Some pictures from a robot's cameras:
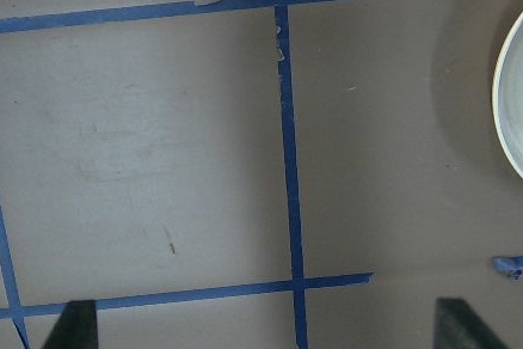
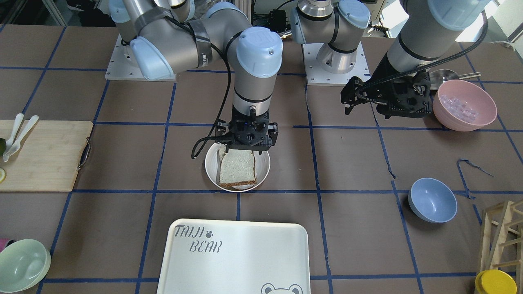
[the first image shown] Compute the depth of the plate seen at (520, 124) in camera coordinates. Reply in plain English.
Seen from the camera, the plate seen at (520, 124) lies at a depth of 427 millimeters.
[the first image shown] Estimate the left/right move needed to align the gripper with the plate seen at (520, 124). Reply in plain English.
Laterally, the plate seen at (520, 124) lies away from the gripper tips by 221 millimeters right.
